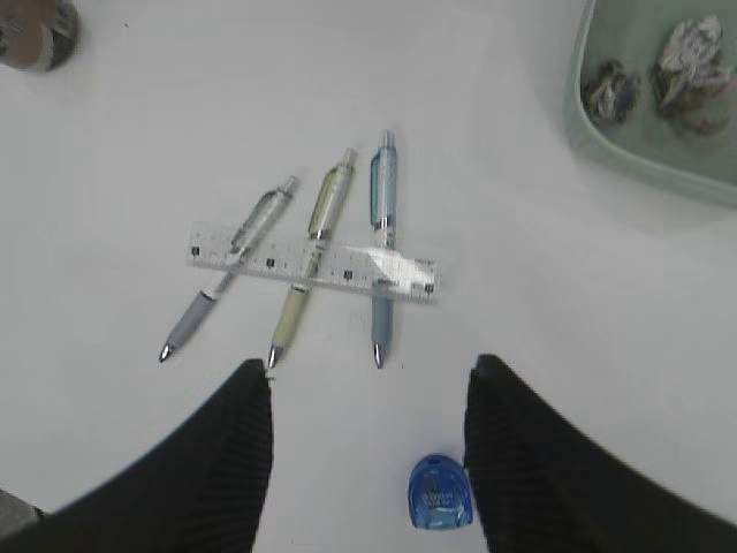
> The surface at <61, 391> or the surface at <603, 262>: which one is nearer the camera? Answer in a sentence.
The surface at <603, 262> sits closer.
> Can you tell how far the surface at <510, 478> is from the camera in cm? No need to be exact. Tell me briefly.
9 cm or so.
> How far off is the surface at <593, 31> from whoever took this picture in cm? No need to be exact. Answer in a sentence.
The camera is 33 cm from the surface at <593, 31>.
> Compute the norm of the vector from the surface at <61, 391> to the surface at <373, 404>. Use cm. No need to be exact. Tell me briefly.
About 22 cm apart.
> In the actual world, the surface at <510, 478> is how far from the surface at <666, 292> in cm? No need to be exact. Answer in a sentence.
They're about 28 cm apart.
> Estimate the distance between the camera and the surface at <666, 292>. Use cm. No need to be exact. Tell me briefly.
Depth: 33 cm.
